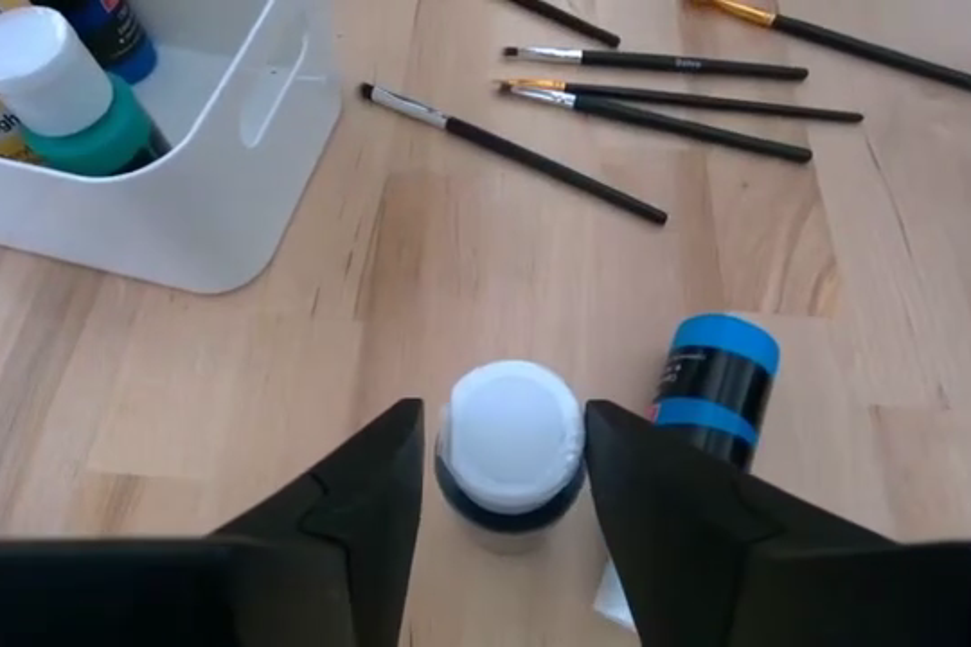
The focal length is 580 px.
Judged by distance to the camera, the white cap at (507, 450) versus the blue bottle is closer.
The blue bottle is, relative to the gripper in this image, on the right.
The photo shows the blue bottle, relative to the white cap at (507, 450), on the right.
